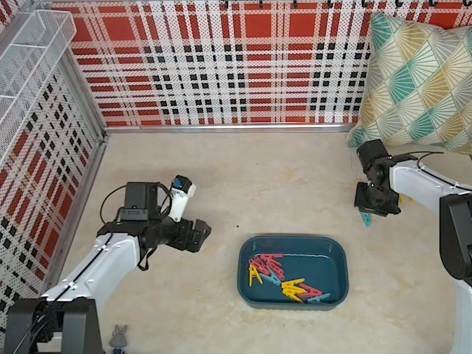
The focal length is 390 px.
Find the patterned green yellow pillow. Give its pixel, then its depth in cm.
(431, 87), 96.4 cm
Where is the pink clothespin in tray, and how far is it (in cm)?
(266, 263), 93.6 cm
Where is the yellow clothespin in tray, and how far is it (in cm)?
(291, 288), 89.7 cm
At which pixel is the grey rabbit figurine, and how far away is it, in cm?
(118, 340), 81.4 cm
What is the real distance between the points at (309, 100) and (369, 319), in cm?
67.5
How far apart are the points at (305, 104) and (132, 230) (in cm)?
76.3
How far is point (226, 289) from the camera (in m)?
0.91
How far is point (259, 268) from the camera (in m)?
0.93
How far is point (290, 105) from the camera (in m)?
1.25
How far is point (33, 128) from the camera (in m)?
0.95
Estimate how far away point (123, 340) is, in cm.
83.0
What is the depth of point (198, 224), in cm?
82.3
